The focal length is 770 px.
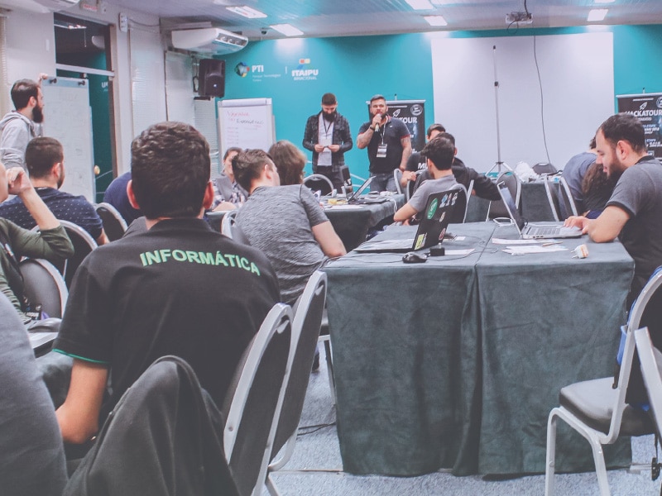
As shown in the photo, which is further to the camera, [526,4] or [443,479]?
[526,4]

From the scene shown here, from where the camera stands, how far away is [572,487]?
2576 mm

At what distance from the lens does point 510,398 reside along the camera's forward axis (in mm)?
2598

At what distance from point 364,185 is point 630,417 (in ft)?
15.8

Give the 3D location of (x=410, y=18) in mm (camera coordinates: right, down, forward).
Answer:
(1249, -3629, 12094)

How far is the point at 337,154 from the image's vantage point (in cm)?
850

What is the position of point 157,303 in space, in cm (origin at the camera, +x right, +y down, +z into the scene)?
(-32, 10, 142)

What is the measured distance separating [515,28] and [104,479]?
41.8 ft

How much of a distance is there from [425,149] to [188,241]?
330 cm

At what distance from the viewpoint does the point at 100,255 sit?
1.42 m

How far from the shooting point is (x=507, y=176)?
16.1 ft

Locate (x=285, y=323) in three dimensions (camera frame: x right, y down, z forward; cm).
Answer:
(-8, 14, 142)

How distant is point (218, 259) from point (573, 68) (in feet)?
38.2

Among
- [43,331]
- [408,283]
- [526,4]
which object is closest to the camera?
[43,331]

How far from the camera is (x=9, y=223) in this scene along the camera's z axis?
2.79 m

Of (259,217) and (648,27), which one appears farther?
(648,27)

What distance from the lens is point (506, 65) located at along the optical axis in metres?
12.1

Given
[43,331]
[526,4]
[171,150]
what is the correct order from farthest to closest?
[526,4]
[43,331]
[171,150]

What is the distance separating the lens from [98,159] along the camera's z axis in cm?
1087

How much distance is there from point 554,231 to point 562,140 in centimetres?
911

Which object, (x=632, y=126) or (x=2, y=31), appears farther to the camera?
(x=2, y=31)

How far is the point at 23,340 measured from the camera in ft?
3.44

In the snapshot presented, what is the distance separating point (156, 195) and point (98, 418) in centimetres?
45
